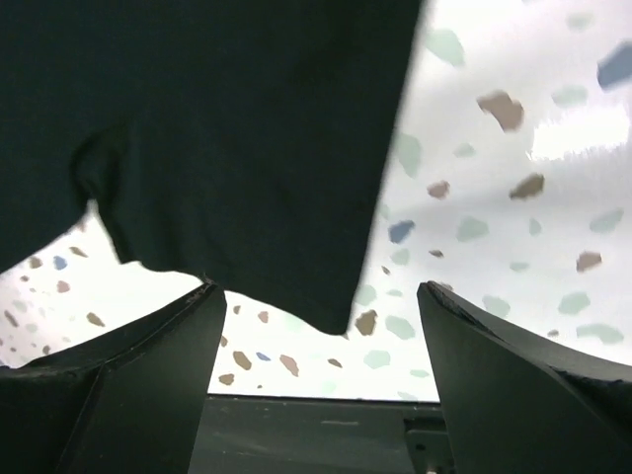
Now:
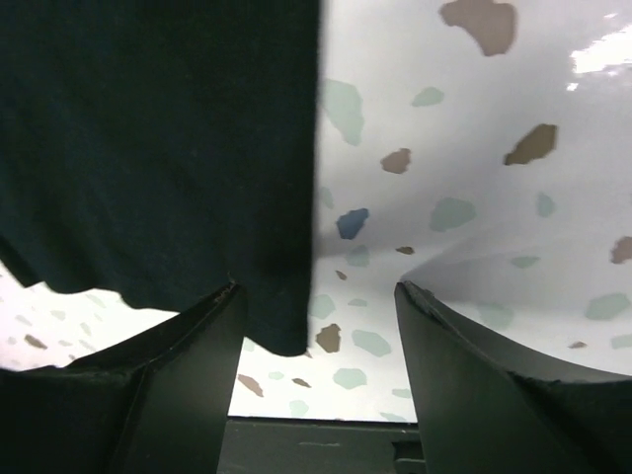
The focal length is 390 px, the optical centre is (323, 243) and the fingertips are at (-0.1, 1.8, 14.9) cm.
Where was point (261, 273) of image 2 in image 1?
[326, 264]
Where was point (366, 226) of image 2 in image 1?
[411, 234]
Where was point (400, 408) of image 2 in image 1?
[415, 387]
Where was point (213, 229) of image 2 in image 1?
[294, 228]
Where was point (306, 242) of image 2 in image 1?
[364, 243]
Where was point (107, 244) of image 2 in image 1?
[202, 233]
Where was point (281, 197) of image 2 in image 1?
[352, 208]
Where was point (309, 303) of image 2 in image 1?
[356, 292]
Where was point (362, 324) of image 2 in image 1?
[395, 311]
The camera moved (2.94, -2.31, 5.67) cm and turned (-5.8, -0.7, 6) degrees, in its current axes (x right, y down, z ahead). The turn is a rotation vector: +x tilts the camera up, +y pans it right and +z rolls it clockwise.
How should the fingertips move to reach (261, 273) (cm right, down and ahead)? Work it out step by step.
Match in image 1: (326, 264)
Lens distortion: small
With the camera's turn undone = (326, 264) rotated by (5.8, 0.7, -6) degrees = (331, 224)
Parallax in x = 331 - 261 = 70 px
Pixels from centre = 331 - 323 = 8 px
Depth = (focal length * move right - pixels from centre * move ahead) / parallax = (390 * 2.94 - 8 * 5.67) / 70 = (1146.6 - 45.36) / 70 = 1101.24 / 70 = 15.7 cm
Right of the camera = (x - centre x) * depth / focal length = (261 - 323) * 15.7 / 390 = -2.5 cm
Down from the camera = (y - centre y) * depth / focal length = (273 - 243) * 15.7 / 390 = 1.2 cm
From the fingertips = (right, down, depth) - fingertips = (-2.5, 1.2, 15.7) - (-0.1, 1.8, 14.9) = (-2.4, -0.6, 0.8) cm
Between the fingers? maybe
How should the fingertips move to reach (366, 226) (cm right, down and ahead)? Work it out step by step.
Match in image 1: (411, 234)
Lens distortion: small
With the camera's turn undone = (411, 234) rotated by (5.8, 0.7, -6) degrees = (413, 185)
Parallax in x = 413 - 366 = 47 px
Pixels from centre = 413 - 323 = 90 px
Depth = (focal length * move right - pixels from centre * move ahead) / parallax = (390 * 2.94 - 90 * 5.67) / 47 = (1146.6 - 510.3) / 47 = 636.3 / 47 = 13.5 cm
Right of the camera = (x - centre x) * depth / focal length = (366 - 323) * 13.5 / 390 = 1.5 cm
Down from the camera = (y - centre y) * depth / focal length = (226 - 243) * 13.5 / 390 = -0.6 cm
From the fingertips = (right, down, depth) - fingertips = (1.5, -0.6, 13.5) - (-0.1, 1.8, 14.9) = (1.6, -2.4, -1.4) cm
Between the fingers? no
